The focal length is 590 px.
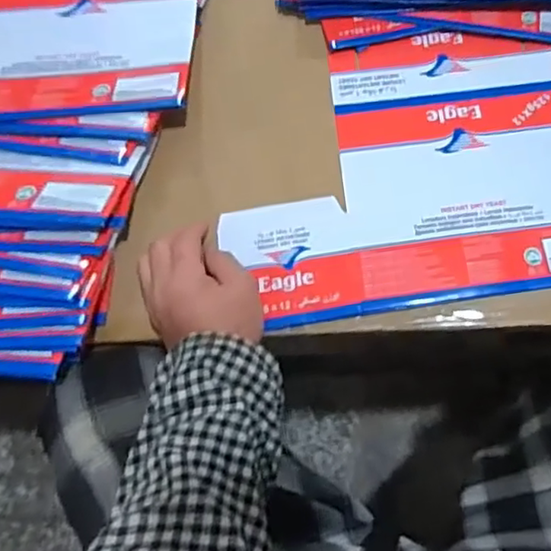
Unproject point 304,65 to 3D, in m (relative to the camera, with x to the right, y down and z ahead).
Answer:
(0.030, -0.216, 0.576)

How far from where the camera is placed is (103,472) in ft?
1.643

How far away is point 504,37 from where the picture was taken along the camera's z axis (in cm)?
54.9

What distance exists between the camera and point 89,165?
54.6cm

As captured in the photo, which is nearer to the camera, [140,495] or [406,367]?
[140,495]

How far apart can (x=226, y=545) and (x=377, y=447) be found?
854mm

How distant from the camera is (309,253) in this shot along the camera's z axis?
0.518 meters

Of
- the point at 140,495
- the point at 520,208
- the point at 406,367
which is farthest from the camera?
the point at 406,367

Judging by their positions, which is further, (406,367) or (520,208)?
(406,367)

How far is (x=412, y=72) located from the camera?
0.555 metres

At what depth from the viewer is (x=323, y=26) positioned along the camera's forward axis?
1.899 feet

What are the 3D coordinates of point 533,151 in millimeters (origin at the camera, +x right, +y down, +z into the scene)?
(244, -116, 512)

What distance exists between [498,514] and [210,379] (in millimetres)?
281

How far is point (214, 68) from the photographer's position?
58.8cm

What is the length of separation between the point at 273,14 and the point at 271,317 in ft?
1.055

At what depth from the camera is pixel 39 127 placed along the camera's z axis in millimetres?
553

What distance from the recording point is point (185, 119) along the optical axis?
57.4cm

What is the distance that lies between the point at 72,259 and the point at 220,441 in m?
0.190

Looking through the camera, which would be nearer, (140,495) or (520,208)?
(140,495)

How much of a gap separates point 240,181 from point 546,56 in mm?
336

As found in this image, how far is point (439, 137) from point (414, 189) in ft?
0.204

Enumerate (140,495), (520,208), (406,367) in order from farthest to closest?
(406,367), (520,208), (140,495)

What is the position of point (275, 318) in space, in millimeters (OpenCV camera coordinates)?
(4, 29, 509)
